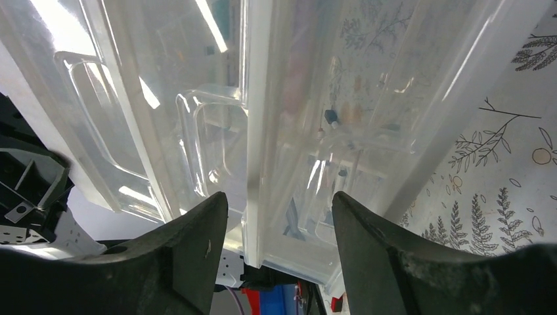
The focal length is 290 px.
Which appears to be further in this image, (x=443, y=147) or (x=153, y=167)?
(x=153, y=167)

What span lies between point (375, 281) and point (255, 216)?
0.275ft

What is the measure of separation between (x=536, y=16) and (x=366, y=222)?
73mm

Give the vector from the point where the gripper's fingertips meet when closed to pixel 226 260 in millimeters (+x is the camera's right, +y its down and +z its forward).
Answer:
(-120, 202, 474)

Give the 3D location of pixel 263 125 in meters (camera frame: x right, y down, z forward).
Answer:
(-0.007, -0.015, 0.118)

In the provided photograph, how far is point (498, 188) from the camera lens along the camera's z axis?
15.8 centimetres

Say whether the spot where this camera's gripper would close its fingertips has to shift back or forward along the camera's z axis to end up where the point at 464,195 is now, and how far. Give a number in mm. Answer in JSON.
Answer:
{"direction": "forward", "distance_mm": 33}

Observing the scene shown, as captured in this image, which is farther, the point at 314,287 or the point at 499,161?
the point at 314,287

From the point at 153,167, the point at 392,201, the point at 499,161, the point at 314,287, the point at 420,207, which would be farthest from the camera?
the point at 314,287

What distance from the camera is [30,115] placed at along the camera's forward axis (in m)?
0.175

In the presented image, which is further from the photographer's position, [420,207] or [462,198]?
[420,207]

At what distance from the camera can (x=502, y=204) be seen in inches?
6.14

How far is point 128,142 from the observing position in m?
0.190

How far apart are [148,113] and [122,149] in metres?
0.051

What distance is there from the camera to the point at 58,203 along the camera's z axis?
385mm

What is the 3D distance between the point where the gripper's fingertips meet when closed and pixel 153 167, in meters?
0.089

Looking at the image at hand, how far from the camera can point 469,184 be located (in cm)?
17.8

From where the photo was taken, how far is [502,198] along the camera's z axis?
0.511 feet

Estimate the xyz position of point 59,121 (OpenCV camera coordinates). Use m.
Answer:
(-0.140, -0.025, 0.177)

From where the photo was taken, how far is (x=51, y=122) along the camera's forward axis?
17.3cm

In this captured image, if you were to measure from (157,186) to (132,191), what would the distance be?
5.0 centimetres

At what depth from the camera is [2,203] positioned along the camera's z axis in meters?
0.237

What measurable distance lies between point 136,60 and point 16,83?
7.6 cm

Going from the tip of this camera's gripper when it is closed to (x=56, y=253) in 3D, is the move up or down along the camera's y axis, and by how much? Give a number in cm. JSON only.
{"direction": "down", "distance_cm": 11.6}

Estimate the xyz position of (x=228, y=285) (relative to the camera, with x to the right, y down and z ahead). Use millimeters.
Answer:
(-113, 270, 613)

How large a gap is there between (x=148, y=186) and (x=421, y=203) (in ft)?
0.707

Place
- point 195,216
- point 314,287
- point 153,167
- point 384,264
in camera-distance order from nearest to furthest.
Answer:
1. point 384,264
2. point 195,216
3. point 153,167
4. point 314,287
